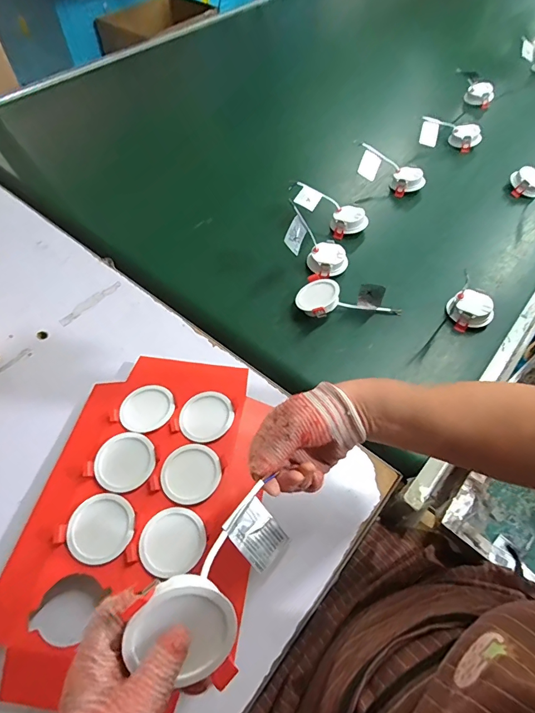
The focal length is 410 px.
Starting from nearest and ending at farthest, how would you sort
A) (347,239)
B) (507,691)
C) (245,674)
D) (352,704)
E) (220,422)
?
(507,691), (352,704), (245,674), (220,422), (347,239)

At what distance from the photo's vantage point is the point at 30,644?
1.297ft

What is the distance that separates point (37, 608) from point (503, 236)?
3.186ft

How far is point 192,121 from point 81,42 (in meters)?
1.177

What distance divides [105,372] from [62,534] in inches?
9.74

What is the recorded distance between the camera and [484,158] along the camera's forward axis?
3.303 ft

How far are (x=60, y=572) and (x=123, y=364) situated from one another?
291mm

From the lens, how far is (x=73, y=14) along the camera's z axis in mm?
2032

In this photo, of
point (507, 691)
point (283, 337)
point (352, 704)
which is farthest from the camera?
point (283, 337)

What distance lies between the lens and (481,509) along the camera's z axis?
1.702ft

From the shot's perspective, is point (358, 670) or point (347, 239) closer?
point (358, 670)

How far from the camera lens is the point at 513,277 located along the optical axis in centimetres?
74.5

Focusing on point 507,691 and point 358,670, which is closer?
point 507,691

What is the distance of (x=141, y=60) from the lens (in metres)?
1.459

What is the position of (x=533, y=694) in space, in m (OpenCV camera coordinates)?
(0.122, 0.154, 0.182)

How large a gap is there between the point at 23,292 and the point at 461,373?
720 millimetres

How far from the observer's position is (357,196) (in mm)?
903

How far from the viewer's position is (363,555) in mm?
523

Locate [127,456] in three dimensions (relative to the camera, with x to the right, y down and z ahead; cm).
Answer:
(-17.2, 12.3, 49.8)

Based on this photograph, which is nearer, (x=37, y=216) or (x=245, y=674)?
(x=245, y=674)

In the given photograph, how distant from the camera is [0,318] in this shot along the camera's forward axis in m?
0.653

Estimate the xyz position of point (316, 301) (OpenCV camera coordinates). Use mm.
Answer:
(79, -88, 648)

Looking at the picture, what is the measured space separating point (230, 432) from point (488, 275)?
56.2 cm
